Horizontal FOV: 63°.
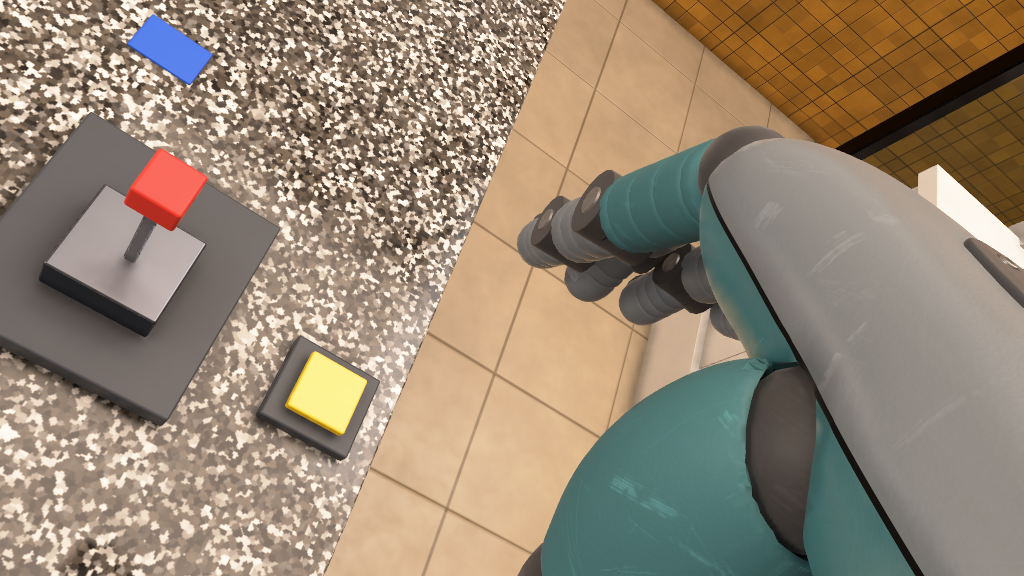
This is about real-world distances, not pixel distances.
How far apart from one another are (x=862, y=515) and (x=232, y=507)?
1.693 ft

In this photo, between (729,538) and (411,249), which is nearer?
(729,538)

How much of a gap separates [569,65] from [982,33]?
1.15 meters

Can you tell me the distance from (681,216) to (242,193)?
0.52 m

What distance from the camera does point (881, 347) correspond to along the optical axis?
0.291ft

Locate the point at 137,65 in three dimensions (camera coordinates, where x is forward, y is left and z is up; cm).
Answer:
(60.5, 27.0, 16.0)

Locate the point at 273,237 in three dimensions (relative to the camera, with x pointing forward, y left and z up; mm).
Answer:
(597, 170, 36)

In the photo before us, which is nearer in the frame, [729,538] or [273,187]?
[729,538]

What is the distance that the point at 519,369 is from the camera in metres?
1.77

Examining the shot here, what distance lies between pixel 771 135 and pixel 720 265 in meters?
0.03

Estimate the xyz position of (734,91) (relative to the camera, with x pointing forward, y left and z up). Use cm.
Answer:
(260.1, -69.0, 60.9)

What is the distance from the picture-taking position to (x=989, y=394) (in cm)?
7.9

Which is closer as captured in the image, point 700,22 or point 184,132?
point 184,132

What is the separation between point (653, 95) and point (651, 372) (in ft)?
2.83

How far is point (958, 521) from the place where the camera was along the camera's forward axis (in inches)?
2.88

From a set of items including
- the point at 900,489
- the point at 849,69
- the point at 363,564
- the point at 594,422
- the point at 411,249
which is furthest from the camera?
the point at 849,69

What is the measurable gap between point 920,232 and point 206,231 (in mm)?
535

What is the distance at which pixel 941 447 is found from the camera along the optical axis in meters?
0.08

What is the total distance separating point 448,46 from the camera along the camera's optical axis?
0.78 metres

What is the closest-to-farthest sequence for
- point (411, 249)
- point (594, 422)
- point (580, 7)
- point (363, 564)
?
point (411, 249), point (363, 564), point (594, 422), point (580, 7)

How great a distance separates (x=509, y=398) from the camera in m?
1.74

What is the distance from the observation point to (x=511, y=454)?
169.0cm

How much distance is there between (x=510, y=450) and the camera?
1.69 m
